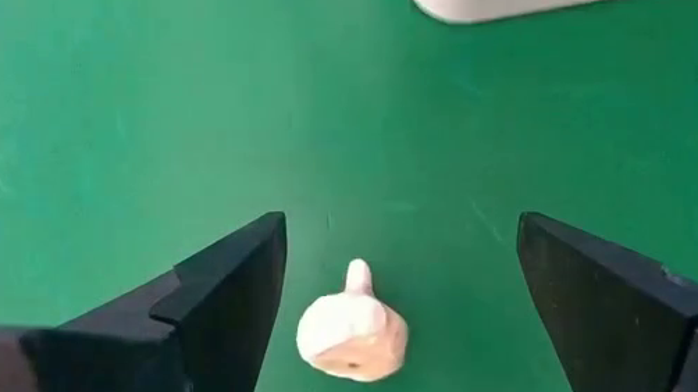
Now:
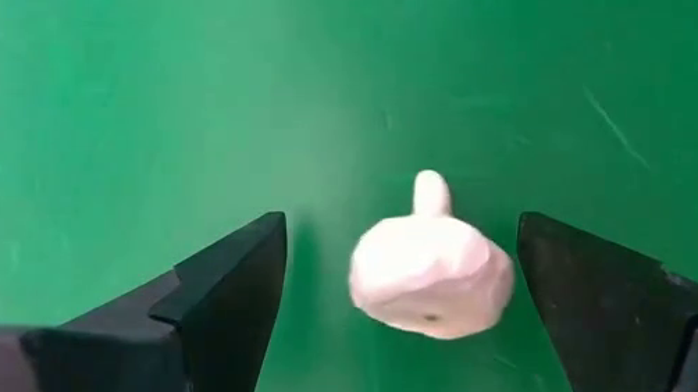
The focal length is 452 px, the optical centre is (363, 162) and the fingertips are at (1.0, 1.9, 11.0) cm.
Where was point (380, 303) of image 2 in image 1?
[317, 355]
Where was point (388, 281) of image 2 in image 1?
[321, 339]
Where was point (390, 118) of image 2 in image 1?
[330, 220]
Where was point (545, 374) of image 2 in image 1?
out of view
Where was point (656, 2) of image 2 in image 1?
[520, 136]
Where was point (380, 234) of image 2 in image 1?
[318, 306]
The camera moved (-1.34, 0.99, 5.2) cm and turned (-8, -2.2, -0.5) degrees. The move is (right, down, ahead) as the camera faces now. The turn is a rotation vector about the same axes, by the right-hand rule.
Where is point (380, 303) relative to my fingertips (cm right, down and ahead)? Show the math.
Same point in image 1: (317, 355)
Lens distortion: small
Without the rotation = (317, 355) rotated by (8, 2.2, 0.5) degrees = (335, 283)
Disparity in x = 335 - 380 = -45 px
Pixels from centre = 335 - 363 = -28 px
Depth = (focal length * move right - pixels from centre * move ahead) / disparity = (452 * (-1.34) - (-28) * 5.2) / (-45) = (-605.68 - (-145.6)) / (-45) = -460.08 / (-45) = 10.2 cm
Right of the camera = (x - centre x) * depth / focal length = (380 - 363) * 10.2 / 452 = 0.4 cm
Down from the camera = (y - centre y) * depth / focal length = (303 - 162) * 10.2 / 452 = 3.2 cm
Offset = (right, down, depth) - fingertips = (0.4, 3.2, 10.2) - (1.0, 1.9, 11.0) = (-0.6, 1.3, -0.8) cm
If I closed now, would that point be between the fingertips? yes
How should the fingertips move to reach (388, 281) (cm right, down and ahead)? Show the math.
Same point in image 1: (321, 339)
Lens distortion: small
Without the rotation = (321, 339) rotated by (8, 2.2, 0.5) degrees = (339, 269)
Disparity in x = 339 - 388 = -49 px
Pixels from centre = 339 - 363 = -24 px
Depth = (focal length * move right - pixels from centre * move ahead) / disparity = (452 * (-1.34) - (-24) * 5.2) / (-49) = (-605.68 - (-124.8)) / (-49) = -480.88 / (-49) = 9.8 cm
Right of the camera = (x - centre x) * depth / focal length = (388 - 363) * 9.8 / 452 = 0.5 cm
Down from the camera = (y - centre y) * depth / focal length = (281 - 162) * 9.8 / 452 = 2.6 cm
Offset = (right, down, depth) - fingertips = (0.5, 2.6, 9.8) - (1.0, 1.9, 11.0) = (-0.5, 0.7, -1.2) cm
If I closed now, would that point be between the fingertips? yes
